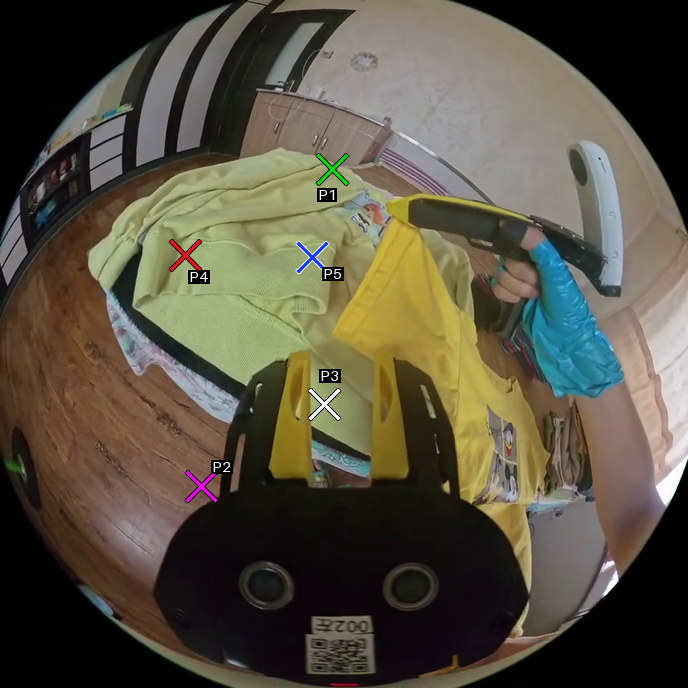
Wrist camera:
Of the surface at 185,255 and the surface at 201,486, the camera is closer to the surface at 185,255.
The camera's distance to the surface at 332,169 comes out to 0.48 metres.
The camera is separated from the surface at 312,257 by 0.22 metres.
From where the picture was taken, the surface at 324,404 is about 0.24 metres away.
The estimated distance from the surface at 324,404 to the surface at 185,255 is 0.27 metres.
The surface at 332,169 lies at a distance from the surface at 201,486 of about 1.21 metres.
